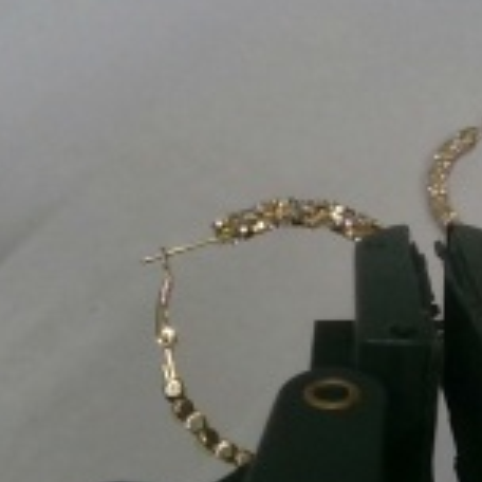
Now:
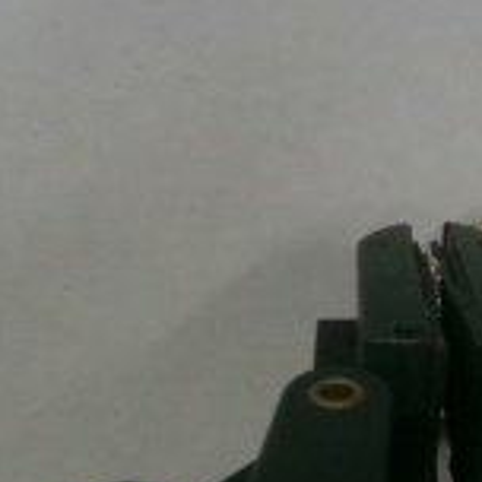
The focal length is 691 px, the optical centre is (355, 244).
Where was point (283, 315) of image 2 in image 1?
[351, 198]
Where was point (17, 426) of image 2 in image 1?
[196, 265]
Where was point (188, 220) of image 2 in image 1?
[285, 147]
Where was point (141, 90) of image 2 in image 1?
[245, 73]
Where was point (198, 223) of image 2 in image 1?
[291, 148]
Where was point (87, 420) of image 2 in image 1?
[238, 260]
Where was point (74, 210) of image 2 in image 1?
[213, 144]
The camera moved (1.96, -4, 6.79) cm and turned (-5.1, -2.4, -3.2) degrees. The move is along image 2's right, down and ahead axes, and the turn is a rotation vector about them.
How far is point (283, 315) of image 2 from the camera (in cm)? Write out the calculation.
In image 1: (351, 198)
Lens distortion: small
Without the rotation = (351, 198) rotated by (5.1, 2.4, 3.2) degrees = (384, 136)
Parallax in y = 136 - 315 = -179 px
Pixels from centre = 136 - 244 = -108 px
Depth = (focal length × move down - pixels from centre × move ahead) / parallax = (691 × (-4) - (-108) × 6.79) / (-179) = (-2764 - (-733.32)) / (-179) = -2030.68 / (-179) = 11.3 cm
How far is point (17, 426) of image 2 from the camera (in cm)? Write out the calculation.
In image 1: (196, 265)
Lens distortion: small
Without the rotation = (196, 265) rotated by (5.1, 2.4, 3.2) degrees = (227, 195)
Parallax in y = 195 - 426 = -231 px
Pixels from centre = 195 - 244 = -49 px
Depth = (focal length × move down - pixels from centre × move ahead) / parallax = (691 × (-4) - (-49) × 6.79) / (-231) = (-2764 - (-332.71)) / (-231) = -2431.29 / (-231) = 10.5 cm
